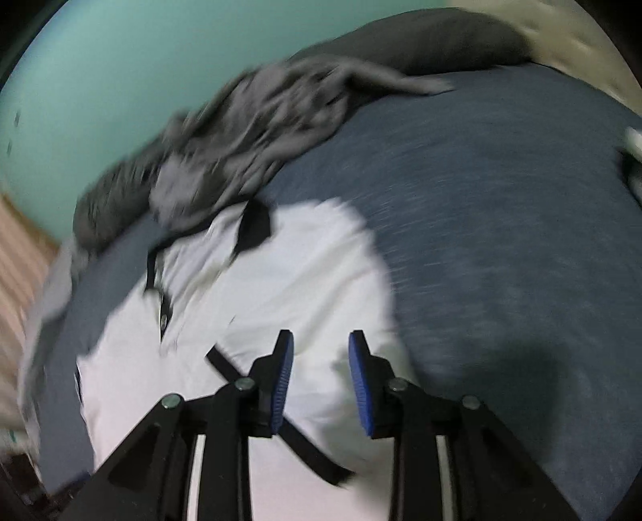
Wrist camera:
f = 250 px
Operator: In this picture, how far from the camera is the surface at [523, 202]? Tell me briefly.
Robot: The surface at [523, 202] sits 164 millimetres from the camera.
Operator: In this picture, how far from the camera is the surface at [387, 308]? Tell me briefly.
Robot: The surface at [387, 308] sits 160 millimetres from the camera.
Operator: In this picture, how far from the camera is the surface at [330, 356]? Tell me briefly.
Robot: The surface at [330, 356] sits 157 millimetres from the camera.
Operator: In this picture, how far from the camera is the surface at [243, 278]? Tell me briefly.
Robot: The surface at [243, 278] sits 241 millimetres from the camera.
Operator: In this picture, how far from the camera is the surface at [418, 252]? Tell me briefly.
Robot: The surface at [418, 252] sits 186 millimetres from the camera.
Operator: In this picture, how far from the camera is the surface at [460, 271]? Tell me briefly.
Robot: The surface at [460, 271] sits 161 millimetres from the camera.
